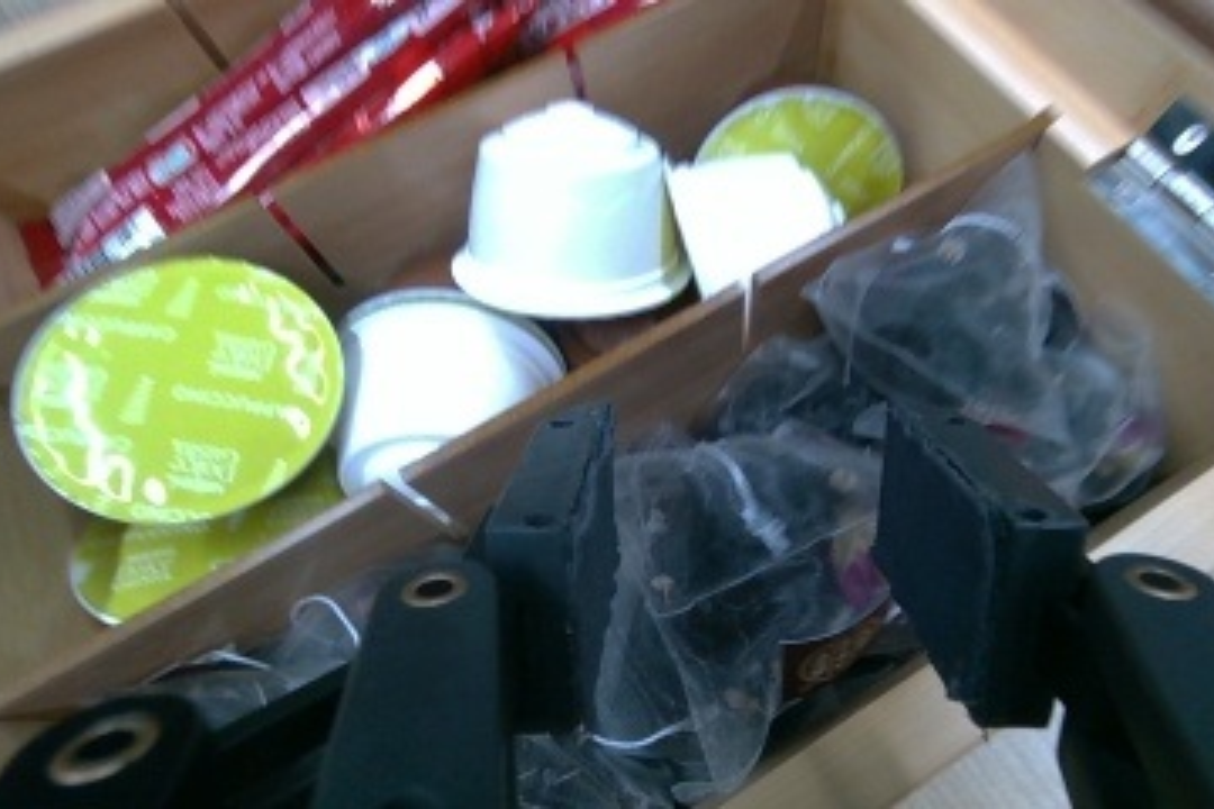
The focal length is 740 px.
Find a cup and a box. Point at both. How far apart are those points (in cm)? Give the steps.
Cup: at (571, 257), depth ≈ 14.5 cm
Box: at (999, 75), depth ≈ 14.6 cm
Difference in the image plane ≈ 9.3 cm
Depth difference = 14.6 − 14.5 = 0.1 cm
Total distance = √(difference in the image plane² + depth difference²) = √(9.3² + 0.1²) = 9.3 cm
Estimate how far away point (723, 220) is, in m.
0.15
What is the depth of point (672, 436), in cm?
15.2
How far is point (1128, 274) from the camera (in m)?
0.14
